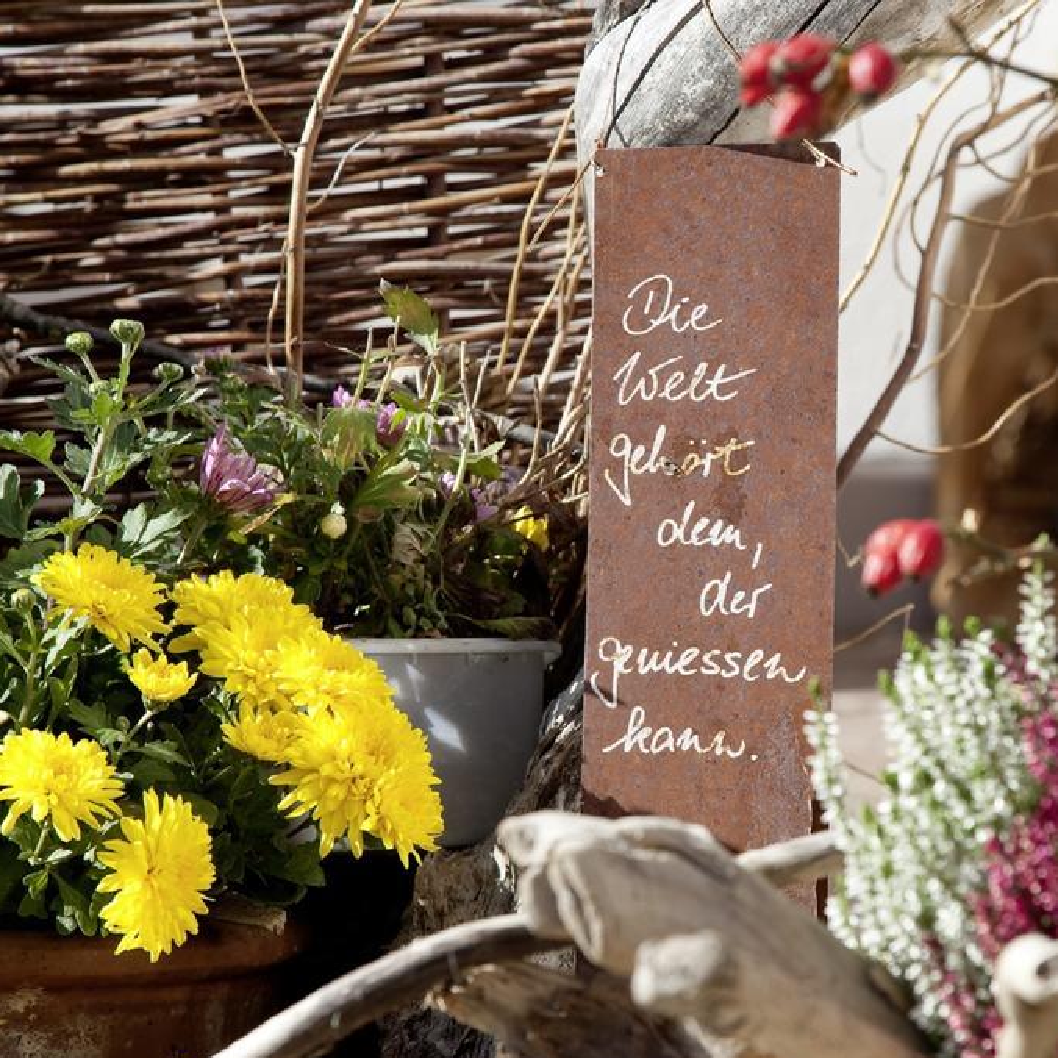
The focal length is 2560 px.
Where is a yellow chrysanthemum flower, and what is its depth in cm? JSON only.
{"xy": [158, 875], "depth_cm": 128.2}
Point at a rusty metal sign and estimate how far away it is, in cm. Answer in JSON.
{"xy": [713, 483], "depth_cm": 141.9}
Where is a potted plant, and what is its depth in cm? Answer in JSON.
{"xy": [403, 541], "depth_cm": 154.3}
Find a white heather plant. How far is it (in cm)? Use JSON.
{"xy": [969, 779], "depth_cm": 96.3}
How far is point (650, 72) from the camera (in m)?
1.50
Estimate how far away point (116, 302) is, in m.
1.90
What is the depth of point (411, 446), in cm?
152.2
